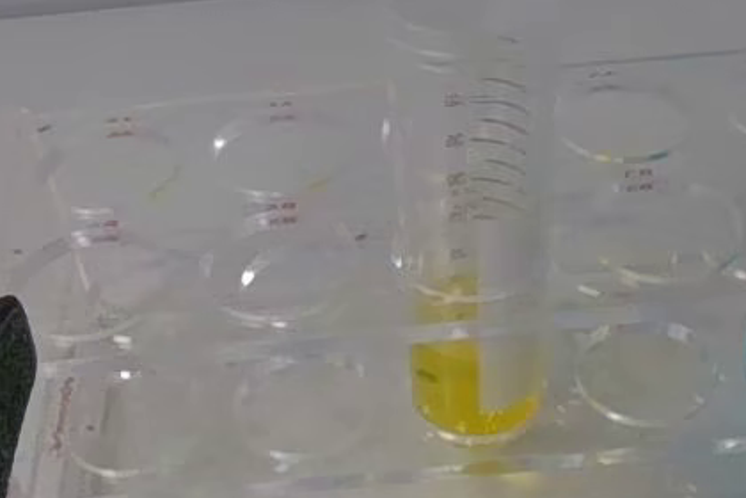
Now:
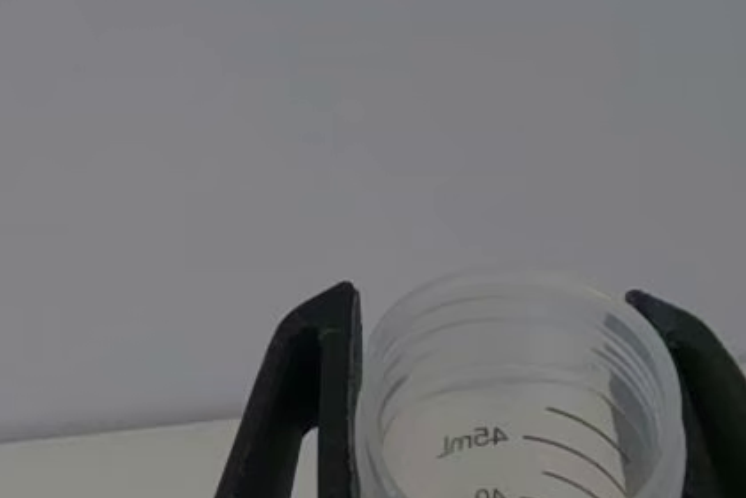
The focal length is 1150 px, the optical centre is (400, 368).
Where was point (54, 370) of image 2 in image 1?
out of view
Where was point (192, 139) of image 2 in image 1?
out of view
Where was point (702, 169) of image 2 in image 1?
out of view
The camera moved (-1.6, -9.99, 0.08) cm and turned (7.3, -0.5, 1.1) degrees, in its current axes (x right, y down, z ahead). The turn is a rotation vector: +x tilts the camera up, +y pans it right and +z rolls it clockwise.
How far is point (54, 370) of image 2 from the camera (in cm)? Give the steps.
Match in image 1: out of view, so can't triangulate
Depth ~ 43.6 cm
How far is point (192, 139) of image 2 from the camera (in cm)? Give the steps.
Match in image 1: out of view, so can't triangulate
Depth ~ 38.2 cm
